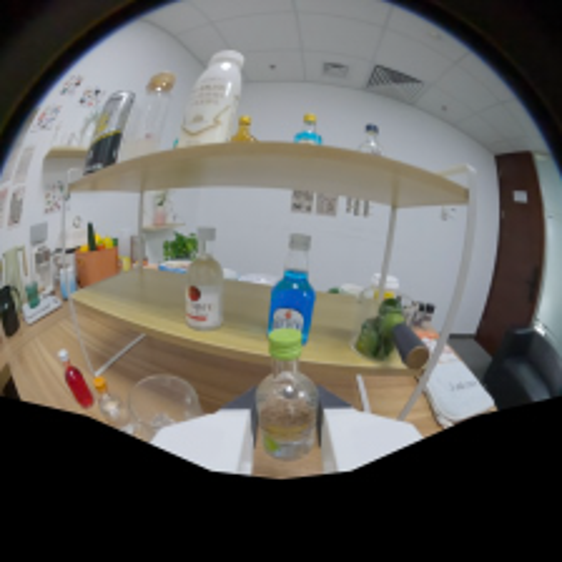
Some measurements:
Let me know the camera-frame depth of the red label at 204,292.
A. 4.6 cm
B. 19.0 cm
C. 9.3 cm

B. 19.0 cm

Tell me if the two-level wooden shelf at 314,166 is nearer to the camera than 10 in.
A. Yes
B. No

A. Yes

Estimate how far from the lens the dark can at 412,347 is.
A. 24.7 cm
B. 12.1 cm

B. 12.1 cm

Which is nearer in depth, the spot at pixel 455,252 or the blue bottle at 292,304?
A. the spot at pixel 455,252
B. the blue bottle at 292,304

B. the blue bottle at 292,304

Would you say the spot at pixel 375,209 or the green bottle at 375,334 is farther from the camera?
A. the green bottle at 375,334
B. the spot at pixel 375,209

B. the spot at pixel 375,209

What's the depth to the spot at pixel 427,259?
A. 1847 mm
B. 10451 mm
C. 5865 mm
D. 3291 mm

A. 1847 mm

